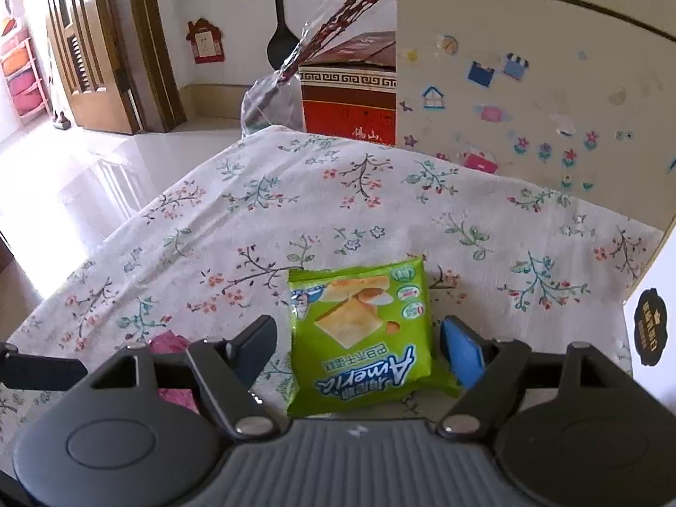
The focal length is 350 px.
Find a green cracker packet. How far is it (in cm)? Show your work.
Pixel: (360, 323)
Edges: (292, 343), (430, 330)
Span in pixels = √((430 − 292)² + (343 − 330)²) = 139 px
True span ≈ 5.4 cm
Distance = focal length × true span ÷ span in pixels = 350 × 5.4 ÷ 139 = 13.6 cm
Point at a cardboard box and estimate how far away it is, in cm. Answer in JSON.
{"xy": [347, 82], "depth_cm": 45.4}
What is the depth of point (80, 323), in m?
0.166
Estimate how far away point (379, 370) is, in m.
0.121
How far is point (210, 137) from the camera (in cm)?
95.2
